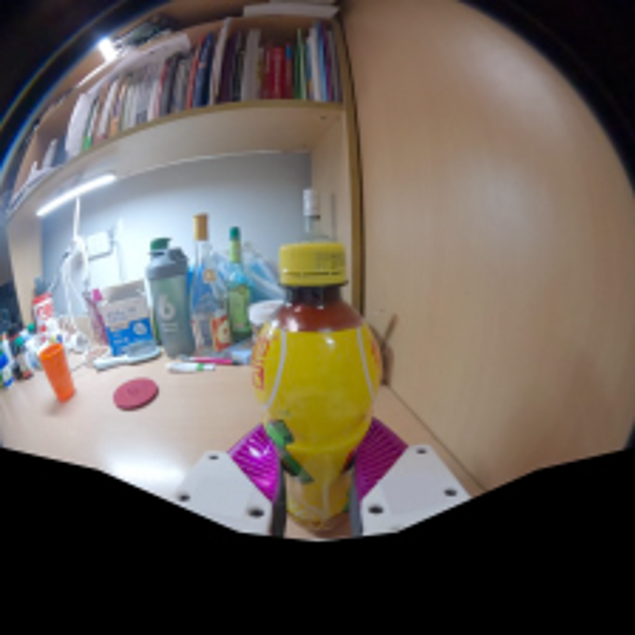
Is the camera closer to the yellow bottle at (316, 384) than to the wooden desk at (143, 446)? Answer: Yes
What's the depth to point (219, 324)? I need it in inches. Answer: 17.4
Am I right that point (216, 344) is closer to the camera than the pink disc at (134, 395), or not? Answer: No
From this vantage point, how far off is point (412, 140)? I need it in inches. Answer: 8.3
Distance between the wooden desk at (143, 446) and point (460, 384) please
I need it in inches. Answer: 14.4
